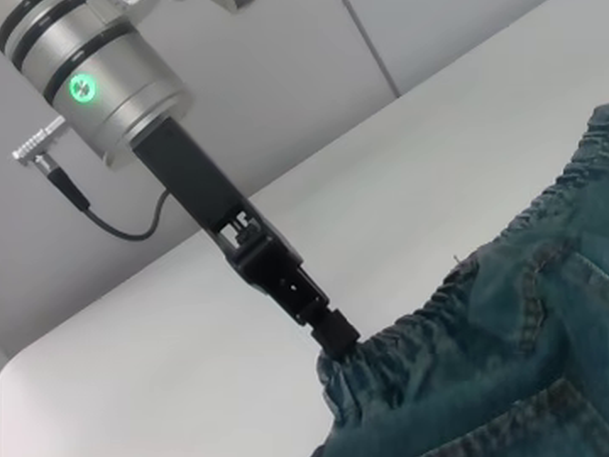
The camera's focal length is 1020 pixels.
point (105, 210) vs point (584, 209), which is further away point (105, 210)
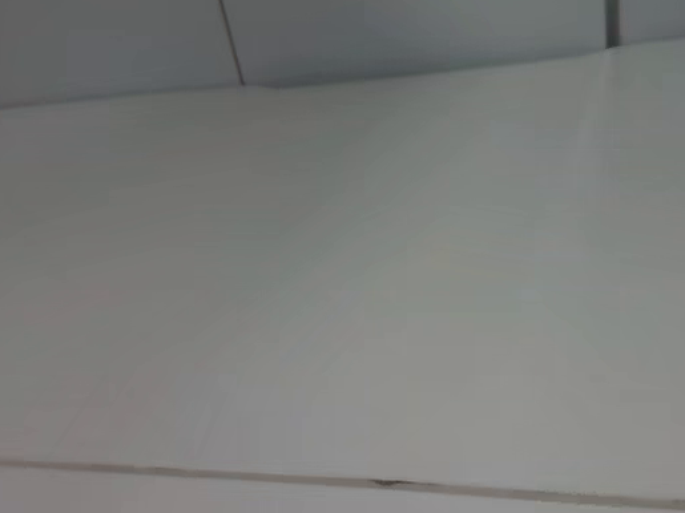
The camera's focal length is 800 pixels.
the white tabletop seen at (367, 283) vs point (104, 480), which is further away the white tabletop seen at (367, 283)
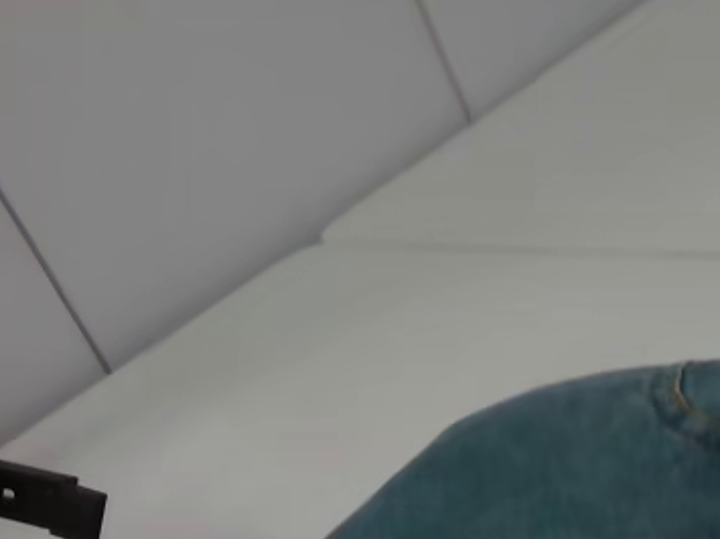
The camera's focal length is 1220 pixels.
point (305, 302) vs point (388, 418), which is further away point (305, 302)
